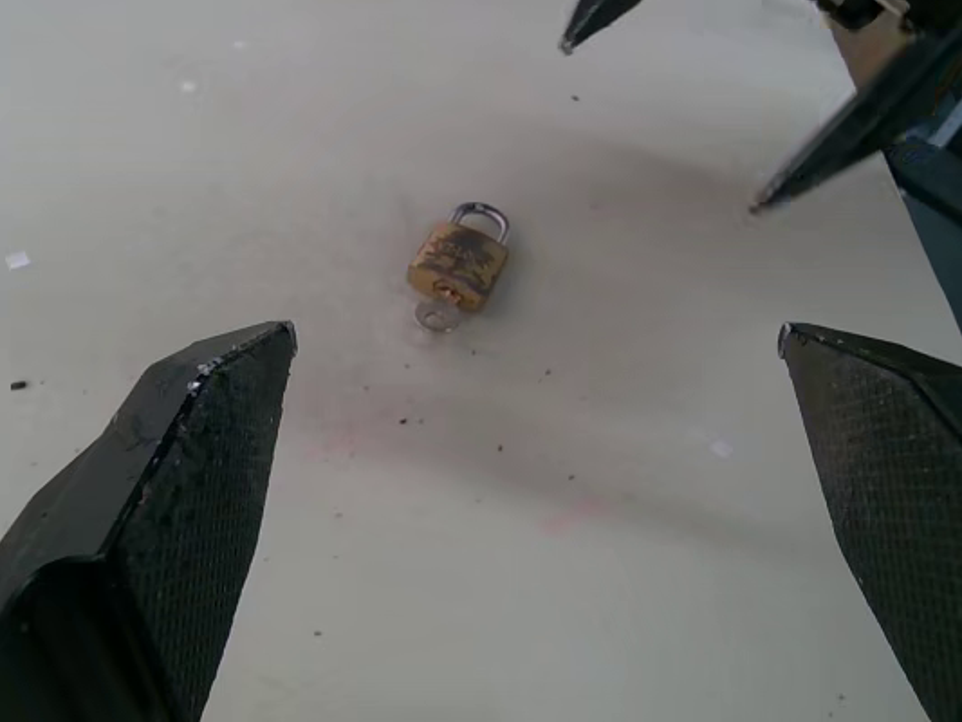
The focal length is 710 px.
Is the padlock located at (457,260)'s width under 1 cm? No.
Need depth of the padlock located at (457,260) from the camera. 20.1 cm.
